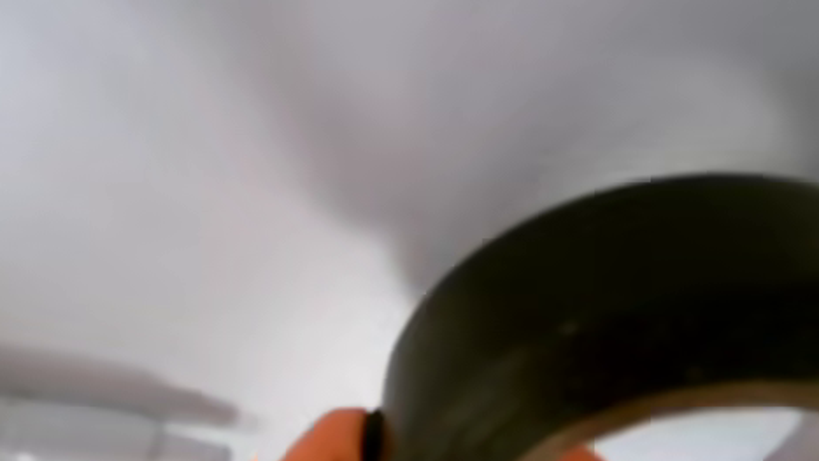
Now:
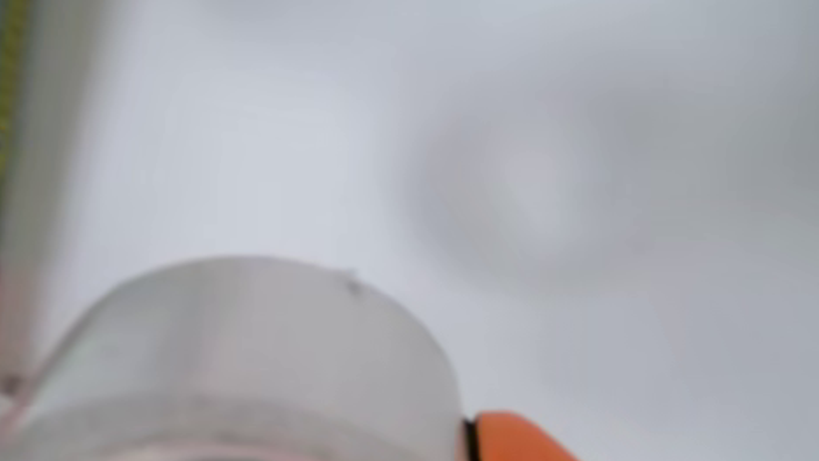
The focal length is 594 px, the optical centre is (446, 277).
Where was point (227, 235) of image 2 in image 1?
out of view
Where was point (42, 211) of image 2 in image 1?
out of view
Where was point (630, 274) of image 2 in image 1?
out of view
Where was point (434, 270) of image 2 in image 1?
out of view
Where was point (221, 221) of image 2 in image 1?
out of view
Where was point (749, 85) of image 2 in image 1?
out of view
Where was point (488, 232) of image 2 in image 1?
out of view
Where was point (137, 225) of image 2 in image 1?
out of view
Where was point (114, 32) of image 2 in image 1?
out of view
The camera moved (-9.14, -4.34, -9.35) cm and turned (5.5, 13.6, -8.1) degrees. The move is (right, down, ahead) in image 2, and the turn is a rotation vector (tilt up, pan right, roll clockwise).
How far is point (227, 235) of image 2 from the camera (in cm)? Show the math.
In image 1: out of view, so can't triangulate
Estimated depth ≈ 11.2 cm
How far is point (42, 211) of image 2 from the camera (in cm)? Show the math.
In image 1: out of view, so can't triangulate
Estimated depth ≈ 10.3 cm
